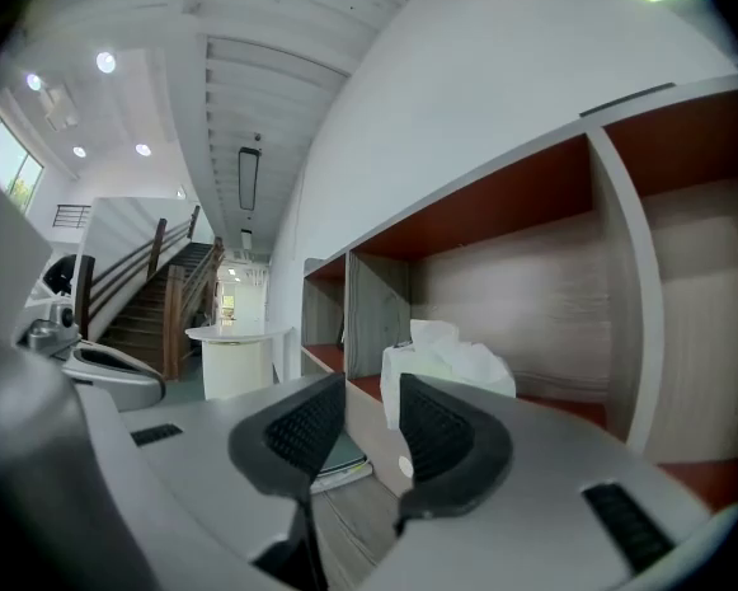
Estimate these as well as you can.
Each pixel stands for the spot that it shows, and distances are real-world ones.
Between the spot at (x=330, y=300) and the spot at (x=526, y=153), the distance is 56.8 centimeters.
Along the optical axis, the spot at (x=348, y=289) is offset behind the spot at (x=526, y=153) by 20.6 centimeters.
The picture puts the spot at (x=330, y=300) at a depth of 59.5 centimeters.
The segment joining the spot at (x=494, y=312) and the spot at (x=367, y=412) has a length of 39.9 centimeters.
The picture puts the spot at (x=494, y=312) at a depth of 22.3 centimeters.
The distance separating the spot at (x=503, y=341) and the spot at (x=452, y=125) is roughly 38.0 centimeters.
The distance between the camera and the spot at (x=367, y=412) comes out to 45.5 centimeters.
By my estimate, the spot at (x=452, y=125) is 26.2 centimeters from the camera.
